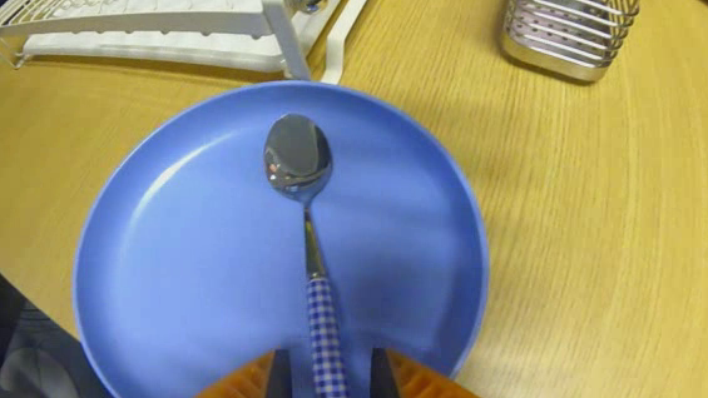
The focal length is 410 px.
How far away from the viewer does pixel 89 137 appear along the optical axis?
0.807 ft

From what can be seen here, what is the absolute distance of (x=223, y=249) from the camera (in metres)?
0.18

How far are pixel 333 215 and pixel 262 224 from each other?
0.110 feet

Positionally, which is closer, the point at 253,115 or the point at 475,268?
the point at 475,268

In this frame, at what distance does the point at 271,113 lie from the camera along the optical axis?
0.647 ft

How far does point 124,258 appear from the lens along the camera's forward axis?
7.03 inches

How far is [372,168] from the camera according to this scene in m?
0.18

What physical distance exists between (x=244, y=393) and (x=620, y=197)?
0.618 ft

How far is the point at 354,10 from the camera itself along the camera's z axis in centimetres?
23.8

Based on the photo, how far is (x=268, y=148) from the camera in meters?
0.19

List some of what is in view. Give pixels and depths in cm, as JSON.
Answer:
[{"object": "blue plate", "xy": [197, 253], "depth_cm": 18.1}, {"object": "spoon", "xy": [298, 159], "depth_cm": 18.2}]

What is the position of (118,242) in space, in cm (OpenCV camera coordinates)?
(-11.7, 2.5, 17.9)

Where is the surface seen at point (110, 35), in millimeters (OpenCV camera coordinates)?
(-190, -148, 258)

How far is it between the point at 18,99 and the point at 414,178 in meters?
0.39

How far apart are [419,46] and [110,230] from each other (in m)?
0.21

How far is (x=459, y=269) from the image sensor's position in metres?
0.15

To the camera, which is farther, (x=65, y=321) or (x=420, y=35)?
(x=420, y=35)

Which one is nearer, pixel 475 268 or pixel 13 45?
pixel 475 268
